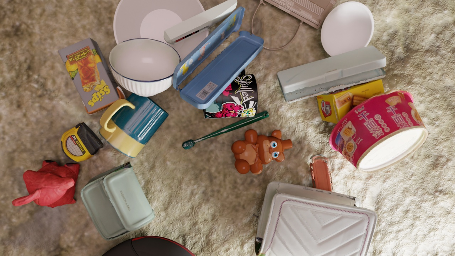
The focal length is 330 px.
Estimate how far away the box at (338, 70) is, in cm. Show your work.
Edge pixels: (280, 88), (386, 58)
Real span ~ 21.5 cm
Span in the image = sqrt((386 - 280)**2 + (88 - 58)**2) = 110 px
Distance from the camera = focal length * real span / span in the image = 330 * 21.5 / 110 = 64.5 cm
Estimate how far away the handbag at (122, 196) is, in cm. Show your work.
Edge pixels: (102, 173), (130, 231)
Real span ~ 12.6 cm
Span in the image = sqrt((130 - 102)**2 + (231 - 173)**2) = 64 px
Distance from the camera = focal length * real span / span in the image = 330 * 12.6 / 64 = 65.0 cm
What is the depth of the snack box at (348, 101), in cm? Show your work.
Edge pixels: (318, 110), (384, 92)
Real span ~ 13.7 cm
Span in the image = sqrt((384 - 318)**2 + (110 - 92)**2) = 68 px
Distance from the camera = focal length * real span / span in the image = 330 * 13.7 / 68 = 66.5 cm
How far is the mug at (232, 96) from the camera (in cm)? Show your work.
Edge pixels: (203, 110), (256, 110)
Real span ~ 10.4 cm
Span in the image = 256 - 203 = 53 px
Distance from the camera = focal length * real span / span in the image = 330 * 10.4 / 53 = 64.8 cm
